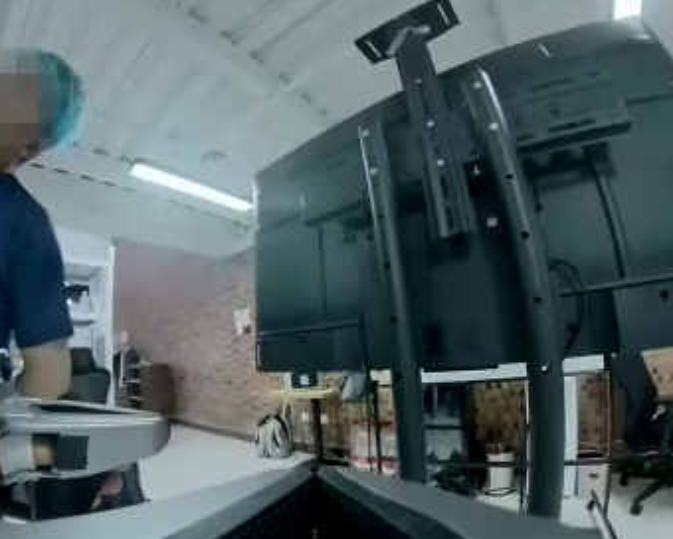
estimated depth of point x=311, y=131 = 2.29 metres
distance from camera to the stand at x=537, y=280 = 0.36 metres
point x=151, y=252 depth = 4.92 metres
